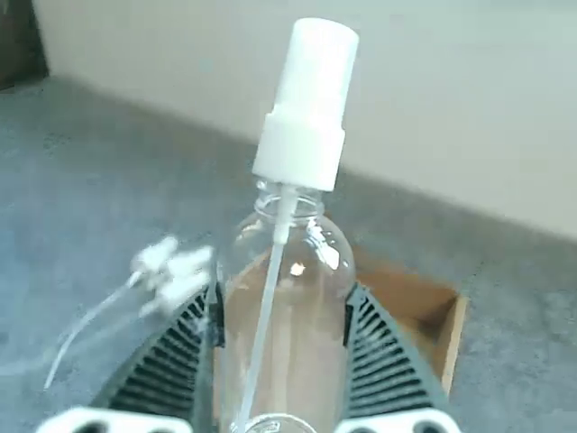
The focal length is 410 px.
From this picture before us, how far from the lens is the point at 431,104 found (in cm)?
42.5

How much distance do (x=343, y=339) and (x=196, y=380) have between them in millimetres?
41

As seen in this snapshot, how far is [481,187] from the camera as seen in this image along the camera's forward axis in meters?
0.445

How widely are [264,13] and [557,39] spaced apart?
29.4 cm

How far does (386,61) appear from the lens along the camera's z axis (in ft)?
1.394

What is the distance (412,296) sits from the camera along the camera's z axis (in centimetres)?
31.5

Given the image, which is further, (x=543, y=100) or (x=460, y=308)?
(x=543, y=100)

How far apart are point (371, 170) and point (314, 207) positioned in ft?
1.310

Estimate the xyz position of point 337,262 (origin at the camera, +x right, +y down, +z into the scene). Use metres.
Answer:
(0.011, 0.012, 0.110)

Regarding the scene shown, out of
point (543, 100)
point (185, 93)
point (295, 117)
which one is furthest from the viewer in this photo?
point (185, 93)

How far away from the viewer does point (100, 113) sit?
564 millimetres

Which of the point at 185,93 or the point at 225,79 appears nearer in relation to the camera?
the point at 225,79

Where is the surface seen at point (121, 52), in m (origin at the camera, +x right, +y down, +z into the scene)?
(-0.258, -0.239, 0.594)

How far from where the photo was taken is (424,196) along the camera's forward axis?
455 millimetres

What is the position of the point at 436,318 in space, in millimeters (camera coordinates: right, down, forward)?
(105, 78, 311)

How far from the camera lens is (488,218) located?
43.0 centimetres

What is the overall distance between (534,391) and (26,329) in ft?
1.161

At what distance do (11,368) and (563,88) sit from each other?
1.589 feet

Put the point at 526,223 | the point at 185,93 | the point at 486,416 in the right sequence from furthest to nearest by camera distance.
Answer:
the point at 185,93, the point at 526,223, the point at 486,416

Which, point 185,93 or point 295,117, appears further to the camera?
point 185,93

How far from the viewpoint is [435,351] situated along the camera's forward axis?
0.286 metres

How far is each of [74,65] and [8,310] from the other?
1.623 feet

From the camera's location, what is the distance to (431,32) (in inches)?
15.35
